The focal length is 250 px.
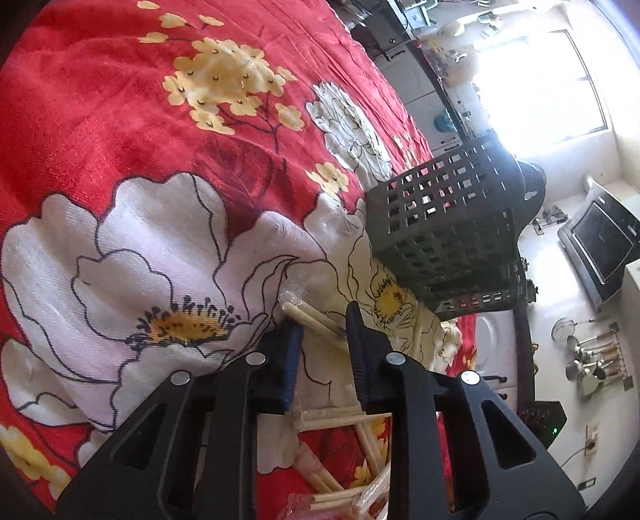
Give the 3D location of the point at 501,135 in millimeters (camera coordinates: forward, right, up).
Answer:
(1661, 1733, 1143)

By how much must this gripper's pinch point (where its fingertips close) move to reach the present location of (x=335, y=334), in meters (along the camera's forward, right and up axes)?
(-0.011, 0.008, -0.005)

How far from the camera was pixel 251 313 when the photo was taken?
0.091 metres

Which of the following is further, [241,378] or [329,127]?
[329,127]

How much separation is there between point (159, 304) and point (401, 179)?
182mm

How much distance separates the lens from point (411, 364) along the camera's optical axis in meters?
0.074

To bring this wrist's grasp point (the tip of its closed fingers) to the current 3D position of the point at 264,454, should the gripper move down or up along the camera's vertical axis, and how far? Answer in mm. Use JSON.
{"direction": "down", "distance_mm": 48}

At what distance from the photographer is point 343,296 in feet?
0.435

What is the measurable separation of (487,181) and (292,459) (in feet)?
0.613

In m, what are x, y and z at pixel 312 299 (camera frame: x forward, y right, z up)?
(0.117, -0.003, -0.021)

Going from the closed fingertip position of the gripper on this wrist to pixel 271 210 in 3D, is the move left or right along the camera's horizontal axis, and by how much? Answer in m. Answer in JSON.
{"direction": "left", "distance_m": 0.021}

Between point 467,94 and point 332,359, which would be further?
point 467,94

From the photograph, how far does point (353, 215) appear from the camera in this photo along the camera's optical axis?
0.161m

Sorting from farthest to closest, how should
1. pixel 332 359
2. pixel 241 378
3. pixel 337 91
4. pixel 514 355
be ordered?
pixel 514 355
pixel 337 91
pixel 332 359
pixel 241 378

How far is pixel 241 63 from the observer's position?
0.362 ft

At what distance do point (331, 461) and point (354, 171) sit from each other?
0.663 feet

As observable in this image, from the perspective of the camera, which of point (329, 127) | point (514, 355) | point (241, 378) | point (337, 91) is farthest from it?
point (514, 355)

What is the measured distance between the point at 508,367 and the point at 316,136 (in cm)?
77.2

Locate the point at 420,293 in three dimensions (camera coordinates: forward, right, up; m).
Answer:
(0.211, 0.093, -0.035)

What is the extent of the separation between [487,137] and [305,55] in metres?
0.174

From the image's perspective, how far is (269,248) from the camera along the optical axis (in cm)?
10.0

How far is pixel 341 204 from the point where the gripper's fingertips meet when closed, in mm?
71

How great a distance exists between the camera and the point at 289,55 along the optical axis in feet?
0.501

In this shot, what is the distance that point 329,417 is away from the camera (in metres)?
0.106

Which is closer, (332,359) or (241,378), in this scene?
(241,378)

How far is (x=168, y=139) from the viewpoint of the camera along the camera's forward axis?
0.076 m

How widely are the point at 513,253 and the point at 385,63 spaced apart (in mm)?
1917
